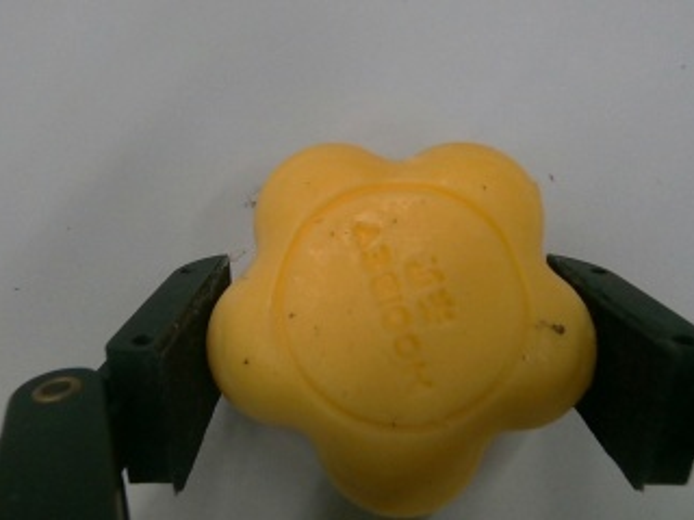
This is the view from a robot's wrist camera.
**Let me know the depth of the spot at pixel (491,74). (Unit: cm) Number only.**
11.9

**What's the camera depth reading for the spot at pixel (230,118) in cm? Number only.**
11.8

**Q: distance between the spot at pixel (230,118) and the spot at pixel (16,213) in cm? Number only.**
5.8

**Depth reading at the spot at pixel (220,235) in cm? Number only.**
11.2

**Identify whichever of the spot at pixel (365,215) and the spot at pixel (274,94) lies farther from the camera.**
spot at pixel (274,94)

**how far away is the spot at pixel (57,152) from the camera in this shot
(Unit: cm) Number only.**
11.7

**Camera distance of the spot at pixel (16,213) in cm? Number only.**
11.4

